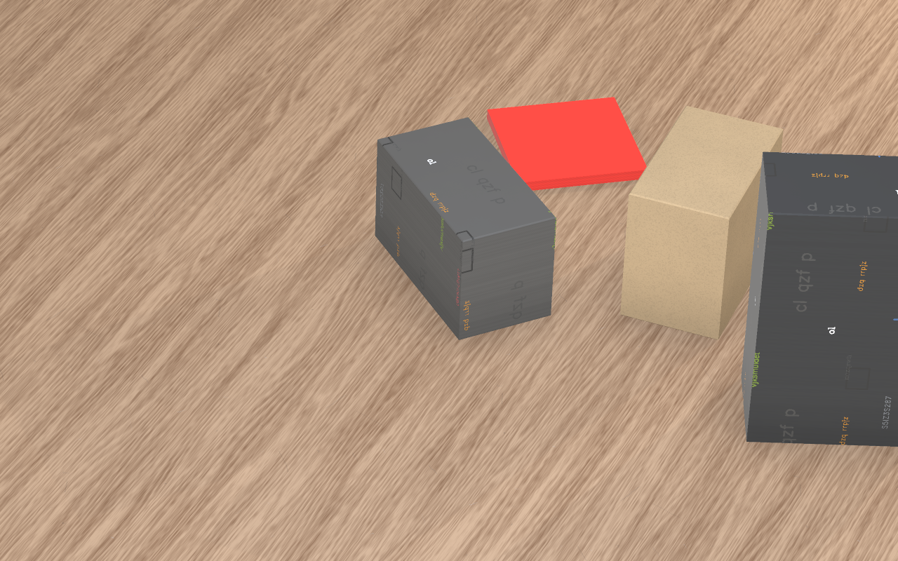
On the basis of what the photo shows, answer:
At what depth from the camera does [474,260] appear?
2.36 meters

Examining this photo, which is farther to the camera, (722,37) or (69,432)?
(722,37)

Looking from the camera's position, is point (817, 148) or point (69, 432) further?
point (817, 148)

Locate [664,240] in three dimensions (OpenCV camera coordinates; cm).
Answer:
(13.4, -2.5, 237.5)

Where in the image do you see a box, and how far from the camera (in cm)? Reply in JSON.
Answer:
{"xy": [695, 223], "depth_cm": 235.9}

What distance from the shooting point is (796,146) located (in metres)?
2.58

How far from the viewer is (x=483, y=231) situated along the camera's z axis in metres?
2.36

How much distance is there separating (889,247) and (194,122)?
562mm

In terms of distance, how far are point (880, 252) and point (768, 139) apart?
0.669 feet

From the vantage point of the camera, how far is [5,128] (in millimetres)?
2571

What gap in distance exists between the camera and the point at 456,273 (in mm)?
2371

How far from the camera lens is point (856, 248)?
7.327 feet

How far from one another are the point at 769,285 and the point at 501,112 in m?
0.39

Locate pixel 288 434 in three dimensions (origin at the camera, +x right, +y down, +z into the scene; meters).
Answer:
(-0.097, 0.093, 2.312)

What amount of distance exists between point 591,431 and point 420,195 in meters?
0.19

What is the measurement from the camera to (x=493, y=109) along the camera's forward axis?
2.59 meters

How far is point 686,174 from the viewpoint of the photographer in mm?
2384

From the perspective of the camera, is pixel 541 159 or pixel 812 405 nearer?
pixel 812 405
